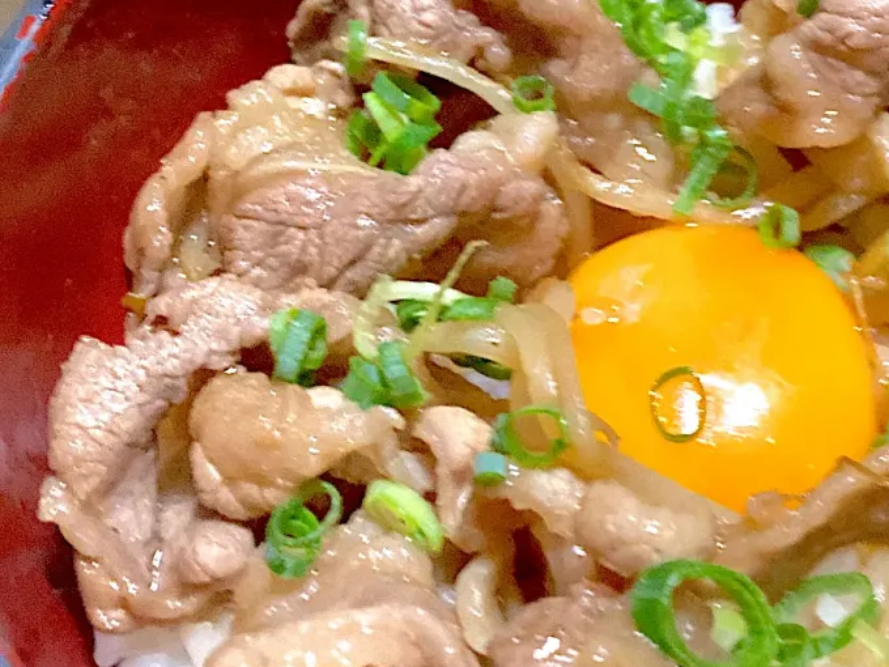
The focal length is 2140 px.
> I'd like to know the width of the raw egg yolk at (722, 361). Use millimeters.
43
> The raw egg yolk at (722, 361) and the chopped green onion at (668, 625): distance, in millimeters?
43
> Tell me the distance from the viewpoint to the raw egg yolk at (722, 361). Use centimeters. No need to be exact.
27
